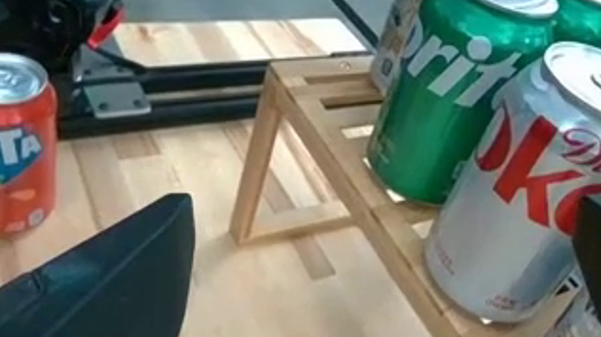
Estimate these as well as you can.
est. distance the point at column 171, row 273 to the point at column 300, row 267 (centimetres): 41.1
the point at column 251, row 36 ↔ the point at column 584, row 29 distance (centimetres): 50.0
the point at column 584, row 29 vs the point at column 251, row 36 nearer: point at column 584, row 29
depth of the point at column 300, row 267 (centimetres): 50.2
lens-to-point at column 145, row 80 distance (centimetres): 59.6
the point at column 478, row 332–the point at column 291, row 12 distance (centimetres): 232.5
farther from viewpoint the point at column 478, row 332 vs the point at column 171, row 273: point at column 478, row 332
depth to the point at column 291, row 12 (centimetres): 249.0
